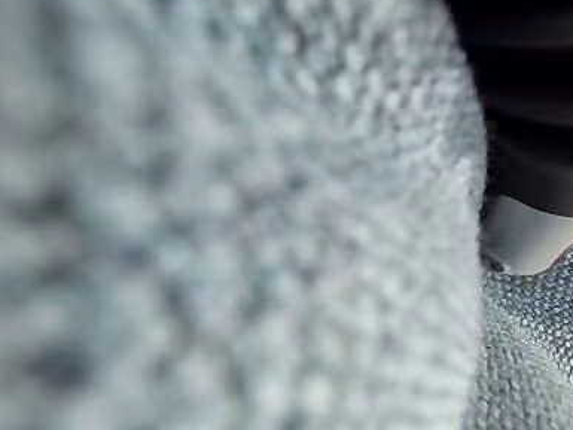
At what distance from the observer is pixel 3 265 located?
0.161 feet

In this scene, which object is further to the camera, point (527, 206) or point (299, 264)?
point (527, 206)

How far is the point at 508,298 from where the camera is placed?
9.9 cm

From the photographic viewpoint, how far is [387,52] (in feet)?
0.214

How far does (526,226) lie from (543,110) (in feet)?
0.113

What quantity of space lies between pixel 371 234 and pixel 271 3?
0.034m

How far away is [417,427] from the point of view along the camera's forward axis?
69mm

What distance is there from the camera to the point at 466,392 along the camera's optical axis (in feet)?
0.254

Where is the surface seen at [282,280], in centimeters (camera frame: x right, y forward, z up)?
(0.0, 6.2, -0.9)

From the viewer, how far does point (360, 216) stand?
6.2 centimetres

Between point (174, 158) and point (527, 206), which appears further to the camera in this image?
point (527, 206)

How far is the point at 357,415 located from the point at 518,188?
51mm

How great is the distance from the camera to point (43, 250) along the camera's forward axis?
50 mm

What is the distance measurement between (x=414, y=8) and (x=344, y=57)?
1.4 centimetres

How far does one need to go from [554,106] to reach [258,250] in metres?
0.048

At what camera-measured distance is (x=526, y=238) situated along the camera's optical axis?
94 mm

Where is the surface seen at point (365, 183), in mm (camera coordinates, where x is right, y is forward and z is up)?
(11, 63, 5)

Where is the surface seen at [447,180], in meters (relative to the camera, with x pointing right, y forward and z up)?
(0.028, 0.076, 0.006)

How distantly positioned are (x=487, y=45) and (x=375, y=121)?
0.78 inches

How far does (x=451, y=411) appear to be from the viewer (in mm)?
74
